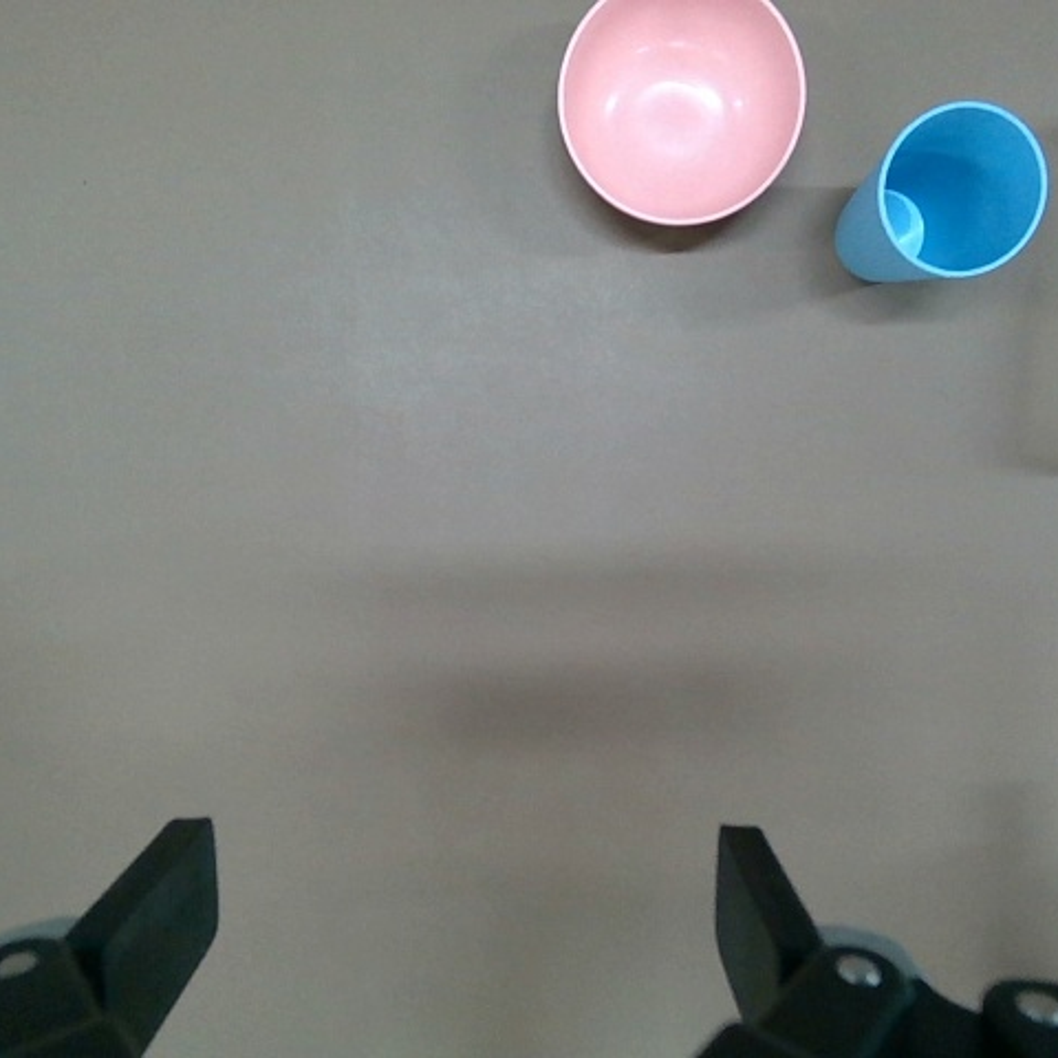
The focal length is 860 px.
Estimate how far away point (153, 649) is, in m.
0.563
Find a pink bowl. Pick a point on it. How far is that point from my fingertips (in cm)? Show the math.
Where the fingertips would meet: at (474, 843), depth ≈ 16.4 cm
Pink bowl: at (679, 89), depth ≈ 50.2 cm
Ahead = object depth - fingertip depth = 50.2 - 16.4 = 33.8 cm
Right of the fingertips ≈ 9.9 cm
Down from the fingertips ≈ -32.2 cm
Total distance = √(ahead² + right² + down²) = √(33.8² + 9.9² + (-32.2)²) = 47.7 cm
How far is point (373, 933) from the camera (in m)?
0.587
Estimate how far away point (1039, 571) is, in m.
0.549
